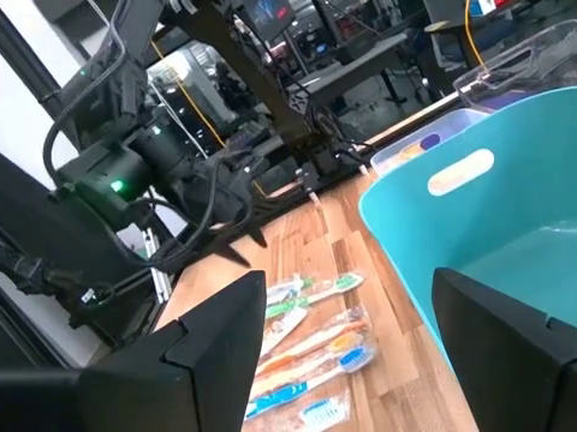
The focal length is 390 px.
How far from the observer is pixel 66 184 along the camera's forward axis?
36.8 centimetres

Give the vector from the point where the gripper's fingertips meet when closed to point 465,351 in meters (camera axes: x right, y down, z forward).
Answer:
(0.020, 0.012, -0.023)

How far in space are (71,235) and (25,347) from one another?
0.775 metres

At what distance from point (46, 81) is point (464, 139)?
680 millimetres

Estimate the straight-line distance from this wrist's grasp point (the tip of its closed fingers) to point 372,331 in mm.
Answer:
261

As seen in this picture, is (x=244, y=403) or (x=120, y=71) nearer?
(x=244, y=403)

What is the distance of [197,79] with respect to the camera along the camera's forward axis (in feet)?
12.035

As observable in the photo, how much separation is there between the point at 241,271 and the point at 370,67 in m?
0.799

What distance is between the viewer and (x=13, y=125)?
10.629 feet

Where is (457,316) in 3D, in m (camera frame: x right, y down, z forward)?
(0.039, 0.023, 0.088)

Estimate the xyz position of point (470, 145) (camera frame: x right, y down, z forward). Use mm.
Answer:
(152, -59, 315)

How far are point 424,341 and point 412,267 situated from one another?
2.38 inches

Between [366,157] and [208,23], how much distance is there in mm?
353

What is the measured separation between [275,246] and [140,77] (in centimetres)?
32.7

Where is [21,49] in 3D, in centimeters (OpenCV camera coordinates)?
(-42.7, -26.7, 65.9)

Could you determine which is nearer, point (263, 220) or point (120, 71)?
point (120, 71)

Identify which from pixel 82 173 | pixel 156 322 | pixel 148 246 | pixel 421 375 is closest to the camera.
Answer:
pixel 421 375

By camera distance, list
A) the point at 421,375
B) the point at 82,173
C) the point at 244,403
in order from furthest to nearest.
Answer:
the point at 82,173, the point at 421,375, the point at 244,403

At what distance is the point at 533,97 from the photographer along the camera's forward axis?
29.3cm

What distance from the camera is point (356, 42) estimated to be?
3.865 feet

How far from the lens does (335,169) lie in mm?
749

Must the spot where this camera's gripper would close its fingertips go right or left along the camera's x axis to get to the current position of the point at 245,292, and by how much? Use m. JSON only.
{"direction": "left", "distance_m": 0.029}

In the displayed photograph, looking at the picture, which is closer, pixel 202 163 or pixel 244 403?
pixel 244 403

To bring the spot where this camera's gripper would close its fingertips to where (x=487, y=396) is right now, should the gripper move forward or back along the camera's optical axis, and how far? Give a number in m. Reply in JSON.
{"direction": "back", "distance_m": 0.032}

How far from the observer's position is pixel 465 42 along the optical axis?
2.266 meters

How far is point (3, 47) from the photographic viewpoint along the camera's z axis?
652 millimetres

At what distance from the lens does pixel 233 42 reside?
23.54 inches
